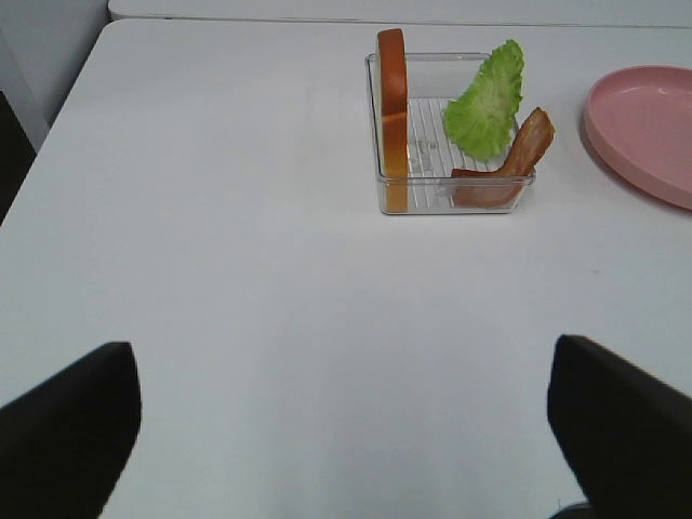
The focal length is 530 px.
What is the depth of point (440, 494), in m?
0.331
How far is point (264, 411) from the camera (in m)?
0.362
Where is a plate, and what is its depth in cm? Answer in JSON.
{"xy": [638, 112], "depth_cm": 57.6}
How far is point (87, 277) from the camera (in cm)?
42.8
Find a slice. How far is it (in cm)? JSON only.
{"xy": [393, 107], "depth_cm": 40.8}
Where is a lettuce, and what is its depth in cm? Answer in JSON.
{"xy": [479, 119], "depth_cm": 54.4}
